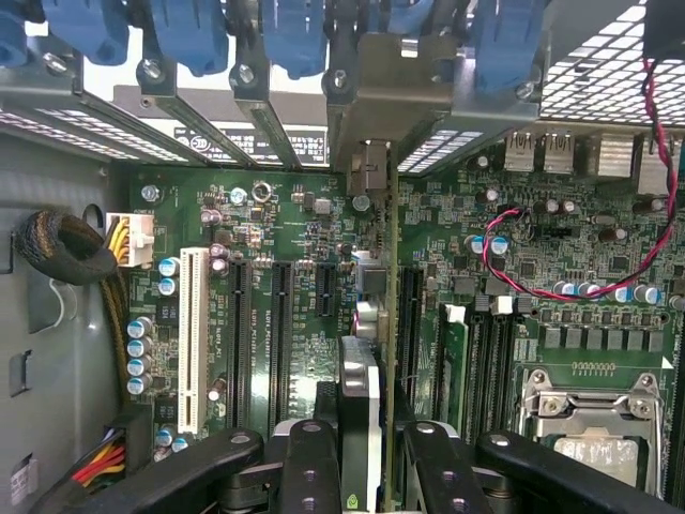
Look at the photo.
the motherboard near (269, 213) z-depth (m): 0.202
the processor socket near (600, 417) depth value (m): 0.207
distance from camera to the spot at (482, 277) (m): 0.205
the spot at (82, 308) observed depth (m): 0.180
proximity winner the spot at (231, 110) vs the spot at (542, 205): spot at (231, 110)
